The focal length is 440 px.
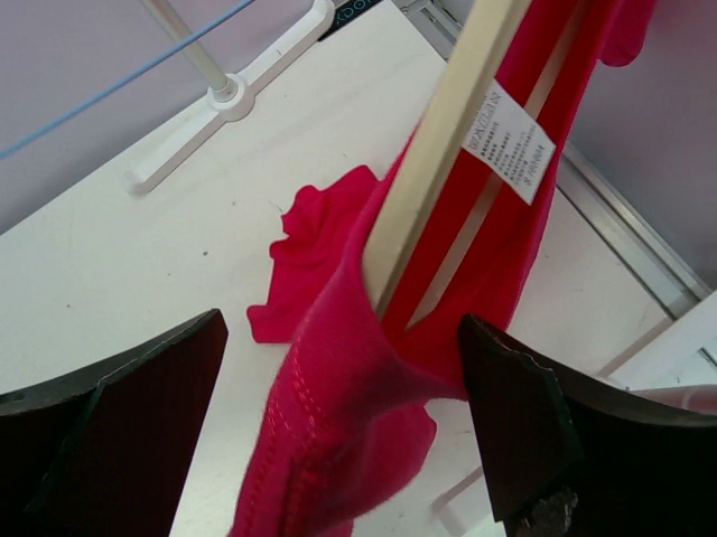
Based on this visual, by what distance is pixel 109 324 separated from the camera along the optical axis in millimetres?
569

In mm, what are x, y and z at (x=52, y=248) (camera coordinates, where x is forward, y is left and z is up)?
(621, 439, 38)

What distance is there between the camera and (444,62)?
1.826ft

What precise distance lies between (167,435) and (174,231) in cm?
52.6

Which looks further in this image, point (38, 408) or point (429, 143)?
point (429, 143)

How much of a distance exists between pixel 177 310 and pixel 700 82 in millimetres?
573

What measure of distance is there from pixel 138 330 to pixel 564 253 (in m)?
0.52

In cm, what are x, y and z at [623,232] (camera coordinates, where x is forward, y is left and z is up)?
(46.7, -28.4, 4.6)

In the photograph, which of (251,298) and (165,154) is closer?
(251,298)

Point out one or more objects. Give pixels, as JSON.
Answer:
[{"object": "t-shirt", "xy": [325, 425]}, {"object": "white tag", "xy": [508, 140]}]

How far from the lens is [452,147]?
0.11m

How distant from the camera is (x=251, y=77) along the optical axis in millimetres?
590

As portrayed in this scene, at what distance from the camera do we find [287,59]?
1.962 ft

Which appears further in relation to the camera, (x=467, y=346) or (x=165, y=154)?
(x=165, y=154)

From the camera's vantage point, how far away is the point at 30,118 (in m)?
0.54

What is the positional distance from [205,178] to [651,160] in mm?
523

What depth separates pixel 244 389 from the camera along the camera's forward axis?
508mm

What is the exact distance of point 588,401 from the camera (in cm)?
7.5
